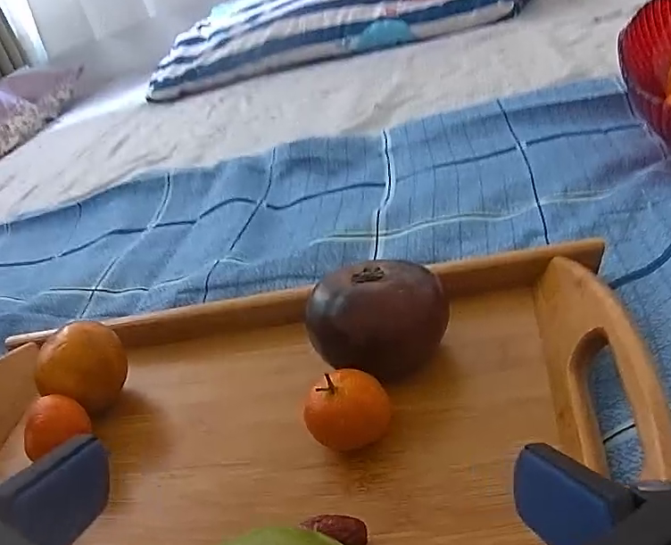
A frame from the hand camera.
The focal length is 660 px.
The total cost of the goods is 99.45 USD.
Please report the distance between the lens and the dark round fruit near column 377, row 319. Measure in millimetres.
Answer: ~287 mm
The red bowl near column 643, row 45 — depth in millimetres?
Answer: ~451 mm
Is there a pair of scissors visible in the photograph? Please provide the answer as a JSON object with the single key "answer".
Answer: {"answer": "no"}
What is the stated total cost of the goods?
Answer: The stated total cost of the goods is 99.45 USD.
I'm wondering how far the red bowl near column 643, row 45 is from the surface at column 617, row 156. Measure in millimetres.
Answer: ~95 mm
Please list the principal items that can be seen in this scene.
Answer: Tray, several fruits, blue cloth, striped textile, red bowl, gripper fingers
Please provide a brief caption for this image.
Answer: Assorted fruit on a wooden tray
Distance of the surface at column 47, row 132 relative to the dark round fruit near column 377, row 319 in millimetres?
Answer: ~1332 mm
